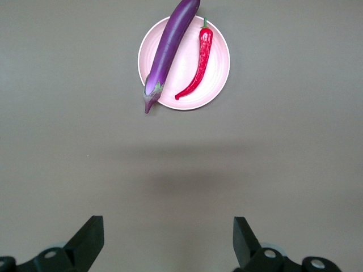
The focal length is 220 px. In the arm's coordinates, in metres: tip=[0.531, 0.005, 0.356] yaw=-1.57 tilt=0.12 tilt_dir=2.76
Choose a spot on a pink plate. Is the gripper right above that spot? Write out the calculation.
Pink plate: at (182, 68)
Going straight down, the gripper lands at: (185, 133)
Offset right in the image ~ -0.003 m
Offset up in the image ~ 0.148 m
Image right, in the arm's axes = (cos(yaw), sin(yaw)) = (cos(-1.57), sin(-1.57)) = (0.001, -1.000)
Image up, in the arm's axes = (-sin(yaw), cos(yaw)) = (1.000, 0.001)
Move = offset right * image right + offset up * image up = -0.003 * (0.001, -1.000) + 0.148 * (1.000, 0.001) = (0.148, 0.003) m
New position = tip + move = (0.531, 0.005) + (0.148, 0.003) = (0.679, 0.008) m
Length of the move = sqrt(0.148**2 + 0.003**2) = 0.148 m
Lined up (within 0.02 m)? 0.148 >= 0.02, so no
